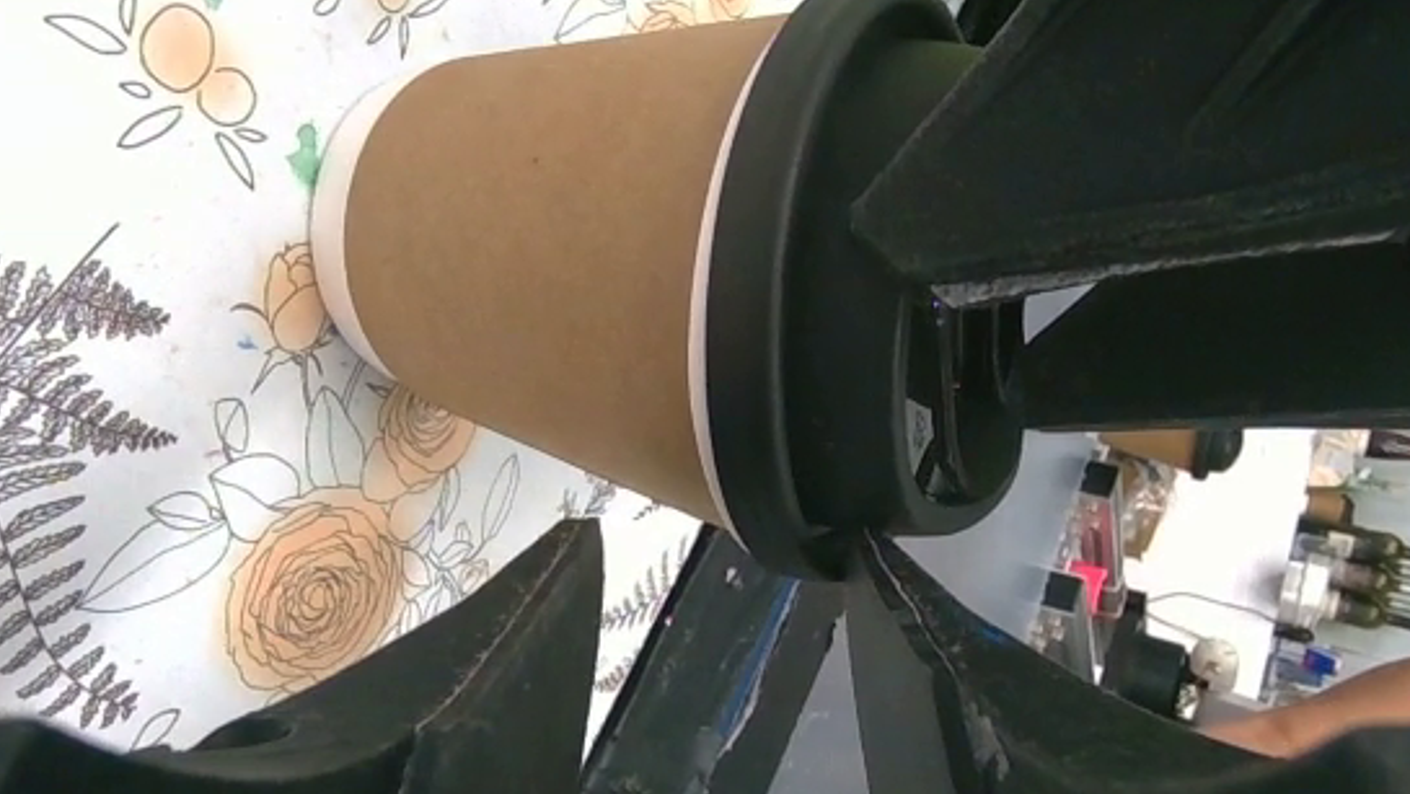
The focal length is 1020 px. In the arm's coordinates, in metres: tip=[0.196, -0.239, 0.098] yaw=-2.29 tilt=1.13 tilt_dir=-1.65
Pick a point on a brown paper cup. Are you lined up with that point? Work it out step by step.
Brown paper cup: at (510, 223)
Going straight down, the gripper lands at: (339, 450)
Error right in the image ≈ -0.010 m (measured in the arm's xy plane; from this camera angle, the point appears right of the landing spot)
Error up in the image ≈ 0.046 m
Image right, in the arm's axes = (cos(yaw), sin(yaw)) = (cos(-2.29), sin(-2.29)) = (-0.659, -0.752)
Image up, in the arm's axes = (-sin(yaw), cos(yaw)) = (0.752, -0.659)
Move = error right * image right + error up * image up = -0.010 * (-0.659, -0.752) + 0.046 * (0.752, -0.659) = (0.041, -0.023) m
New position = tip + move = (0.196, -0.239) + (0.041, -0.023) = (0.237, -0.262) m
Length of the move = sqrt(0.041^2 + (-0.023)^2) = 0.047 m
Lined up (within 0.02 m)? 0.047 >= 0.02, so no
